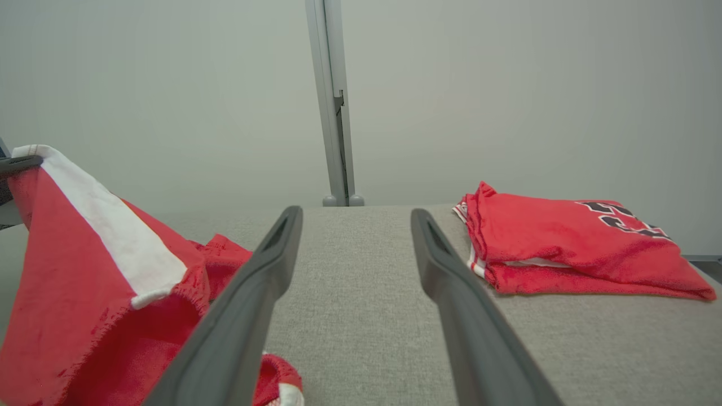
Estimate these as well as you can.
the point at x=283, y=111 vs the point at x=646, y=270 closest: point at x=646, y=270
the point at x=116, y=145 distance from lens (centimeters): 71.2
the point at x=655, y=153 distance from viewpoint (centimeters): 58.3
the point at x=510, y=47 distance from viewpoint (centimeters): 52.9
